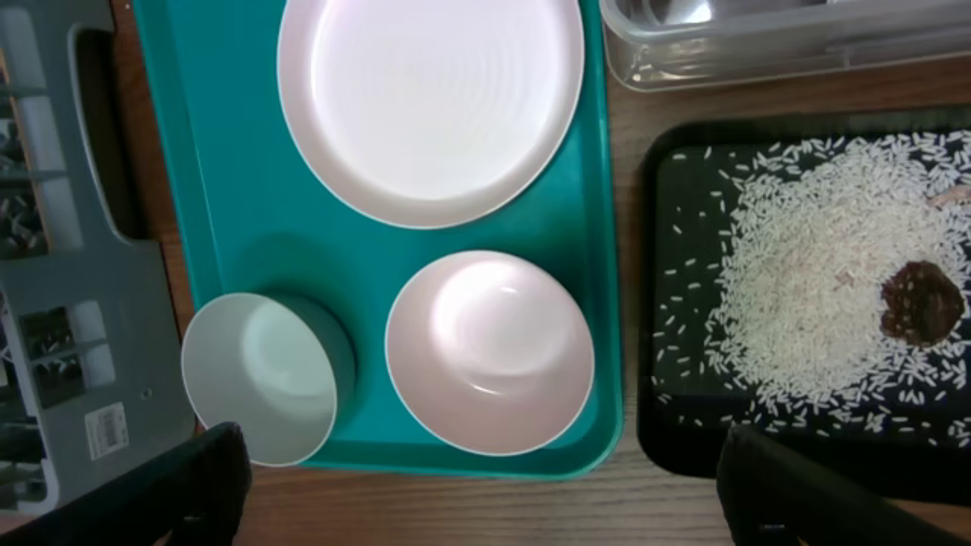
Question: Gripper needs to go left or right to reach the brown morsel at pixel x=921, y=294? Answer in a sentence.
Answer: Horizontally, the brown morsel at pixel x=921, y=294 is offset from the gripper to the right.

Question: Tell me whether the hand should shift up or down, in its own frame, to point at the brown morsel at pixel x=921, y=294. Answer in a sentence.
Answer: To aim directly at the brown morsel at pixel x=921, y=294, the end effector must shift, in its own frame, down.

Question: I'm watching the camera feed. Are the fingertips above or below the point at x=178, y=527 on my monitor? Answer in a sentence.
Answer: The fingertips appear above the point at x=178, y=527 in the picture.

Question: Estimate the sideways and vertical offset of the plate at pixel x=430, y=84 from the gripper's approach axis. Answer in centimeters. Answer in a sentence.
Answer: The in-plane displacement from the gripper axis to the plate at pixel x=430, y=84 amounts to 3.3 centimeters to the left and 5.1 centimeters up.

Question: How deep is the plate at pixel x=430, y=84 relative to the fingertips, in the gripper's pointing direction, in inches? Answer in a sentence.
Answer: Ignoring sideways offset, the plate at pixel x=430, y=84 is ahead of the fingertips along the approach axis by 9.7 inches.

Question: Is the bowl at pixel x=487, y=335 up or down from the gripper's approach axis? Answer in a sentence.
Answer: In the end effector's frame, pointing straight at the bowl at pixel x=487, y=335 requires the gripper to move down.

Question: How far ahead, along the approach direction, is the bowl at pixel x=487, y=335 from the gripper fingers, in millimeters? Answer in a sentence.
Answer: Moving straight along its axis, the tool tip reaches the level of the bowl at pixel x=487, y=335 after 192 millimeters.

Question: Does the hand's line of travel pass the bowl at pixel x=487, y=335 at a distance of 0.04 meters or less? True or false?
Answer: false

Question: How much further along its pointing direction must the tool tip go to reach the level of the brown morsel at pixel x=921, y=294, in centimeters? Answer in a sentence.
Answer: The approach-axis offset between the TCP and the brown morsel at pixel x=921, y=294 is 14.1 centimeters.

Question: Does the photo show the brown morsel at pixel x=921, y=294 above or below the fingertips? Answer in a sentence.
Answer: In the photo, the brown morsel at pixel x=921, y=294 is above the fingertips.

